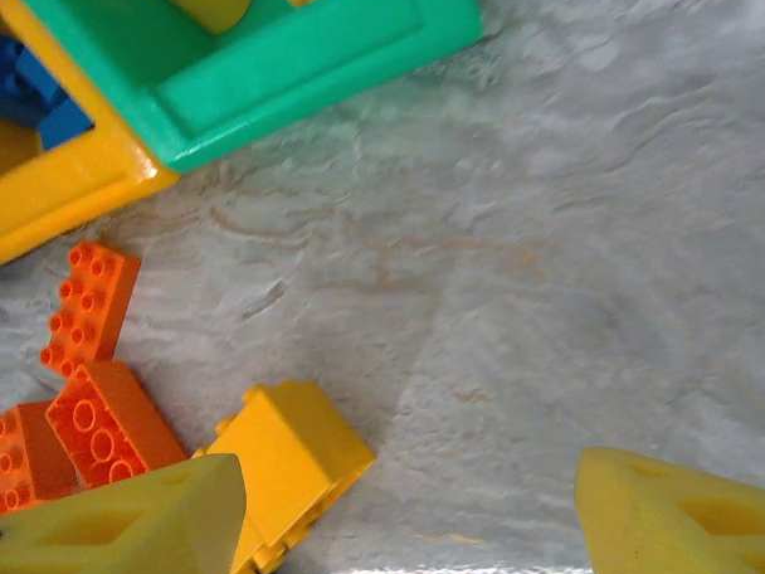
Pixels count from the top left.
Prompt: The arm sets a ruler down so it separates the wider orange brick near (38, 473) from the yellow lego near (300, 452). Which side of the ruler is the yellow lego near (300, 452) on in the image, right or left? Format: JSON
Response: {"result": "right"}

Prompt: Which direction, right or left, would a camera pan that heads toward the wider orange brick near (38, 473)? Format: JSON
Response: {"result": "left"}

